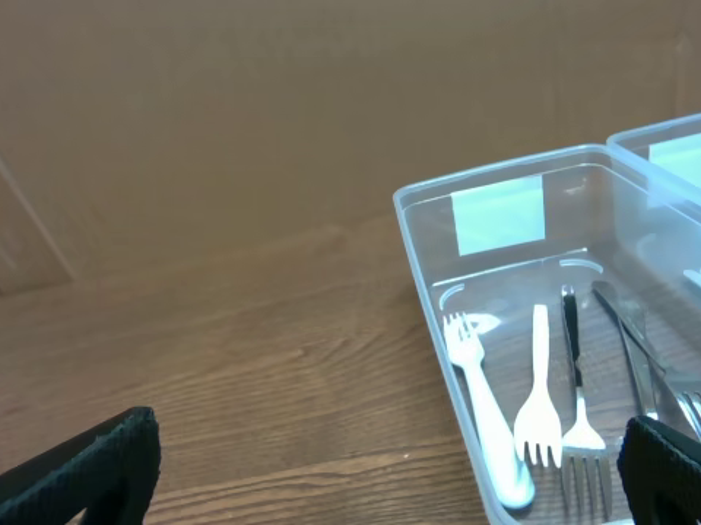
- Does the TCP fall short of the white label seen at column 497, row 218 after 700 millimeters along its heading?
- no
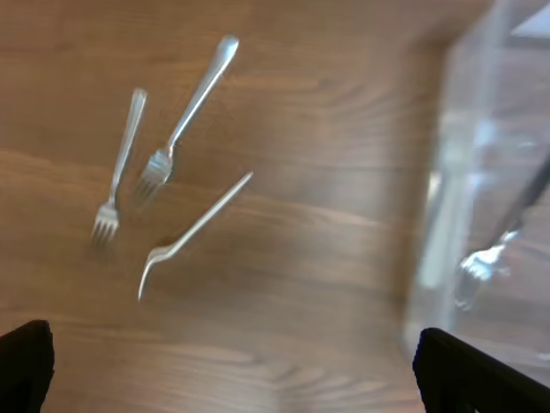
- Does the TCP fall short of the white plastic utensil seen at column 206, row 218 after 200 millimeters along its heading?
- yes
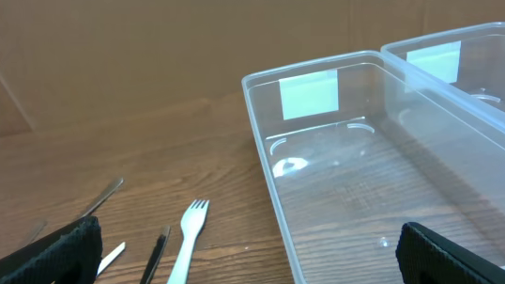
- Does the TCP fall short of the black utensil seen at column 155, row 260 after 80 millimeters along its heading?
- yes
